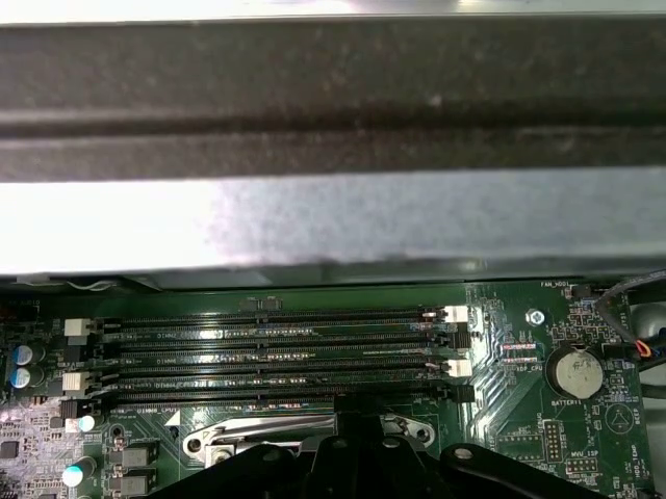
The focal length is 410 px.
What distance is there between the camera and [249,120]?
0.099 ft

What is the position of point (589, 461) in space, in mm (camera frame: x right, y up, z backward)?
(108, -87, -171)

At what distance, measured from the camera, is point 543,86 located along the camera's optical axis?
3.1 centimetres

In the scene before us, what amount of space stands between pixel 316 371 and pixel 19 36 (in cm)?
15.6

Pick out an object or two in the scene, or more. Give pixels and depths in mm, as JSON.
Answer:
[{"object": "coin battery", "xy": [577, 371], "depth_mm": 170}]

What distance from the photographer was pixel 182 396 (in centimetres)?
16.9

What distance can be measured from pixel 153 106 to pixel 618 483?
0.721 ft

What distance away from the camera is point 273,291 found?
17.6cm

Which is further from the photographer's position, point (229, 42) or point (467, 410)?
point (467, 410)

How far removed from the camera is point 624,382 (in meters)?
0.176

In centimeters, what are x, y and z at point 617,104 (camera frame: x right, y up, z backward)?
(2.2, 1.1, -3.1)

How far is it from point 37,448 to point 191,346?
7.3cm

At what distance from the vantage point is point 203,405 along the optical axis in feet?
0.555

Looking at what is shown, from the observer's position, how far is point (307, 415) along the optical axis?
0.169 m

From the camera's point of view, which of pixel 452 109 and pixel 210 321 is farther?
pixel 210 321

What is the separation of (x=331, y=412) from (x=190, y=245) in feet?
0.508

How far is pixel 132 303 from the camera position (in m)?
0.174
